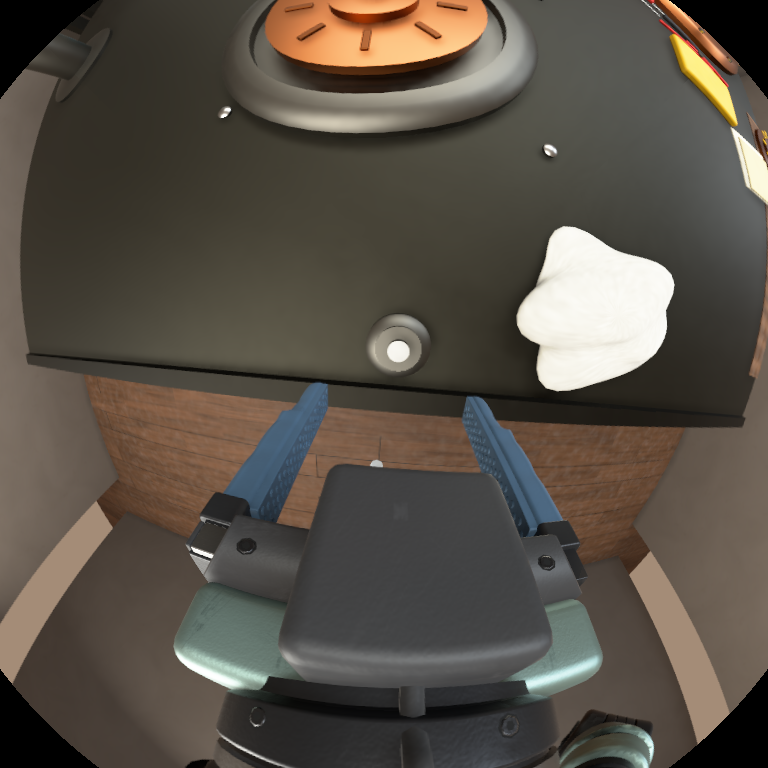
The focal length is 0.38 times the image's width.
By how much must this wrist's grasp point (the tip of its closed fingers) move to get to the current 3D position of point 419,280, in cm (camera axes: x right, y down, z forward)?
(3.3, -12.8, 14.1)

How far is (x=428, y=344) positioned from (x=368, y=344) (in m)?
0.069

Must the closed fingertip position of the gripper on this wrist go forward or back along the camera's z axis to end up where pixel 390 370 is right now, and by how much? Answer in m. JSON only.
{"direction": "forward", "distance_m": 0.168}

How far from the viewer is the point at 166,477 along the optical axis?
58.11 inches

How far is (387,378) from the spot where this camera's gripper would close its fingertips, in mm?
188

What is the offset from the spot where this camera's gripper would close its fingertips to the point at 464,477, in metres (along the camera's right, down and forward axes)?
(0.007, 0.005, -0.121)

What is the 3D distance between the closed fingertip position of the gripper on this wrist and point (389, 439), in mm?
1113

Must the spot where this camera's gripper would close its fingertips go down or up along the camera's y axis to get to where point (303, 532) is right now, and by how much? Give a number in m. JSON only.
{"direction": "down", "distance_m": 0.022}

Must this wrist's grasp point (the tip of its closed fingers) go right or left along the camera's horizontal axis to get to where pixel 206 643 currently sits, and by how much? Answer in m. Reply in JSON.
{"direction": "left", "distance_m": 0.037}

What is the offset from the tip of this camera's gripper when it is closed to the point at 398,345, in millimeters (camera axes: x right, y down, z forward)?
(8, -53, 140)

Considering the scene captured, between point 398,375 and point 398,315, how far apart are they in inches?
2.80

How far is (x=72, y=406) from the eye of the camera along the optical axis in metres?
1.125

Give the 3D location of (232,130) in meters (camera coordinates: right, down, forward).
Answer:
(-0.197, -0.329, 0.233)

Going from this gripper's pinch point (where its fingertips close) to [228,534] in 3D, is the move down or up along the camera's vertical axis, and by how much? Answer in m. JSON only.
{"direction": "down", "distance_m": 0.023}

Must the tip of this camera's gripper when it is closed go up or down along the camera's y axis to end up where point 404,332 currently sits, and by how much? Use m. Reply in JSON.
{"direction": "up", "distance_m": 0.067}

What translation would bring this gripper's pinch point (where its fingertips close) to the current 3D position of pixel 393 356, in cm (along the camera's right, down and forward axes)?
(0.3, -4.1, 14.5)

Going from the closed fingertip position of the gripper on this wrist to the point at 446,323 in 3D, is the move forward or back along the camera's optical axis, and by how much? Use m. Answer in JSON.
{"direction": "forward", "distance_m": 0.158}

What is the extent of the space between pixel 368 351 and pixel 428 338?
71 millimetres

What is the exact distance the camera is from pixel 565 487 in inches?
53.25

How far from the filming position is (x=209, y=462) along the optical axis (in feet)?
4.530
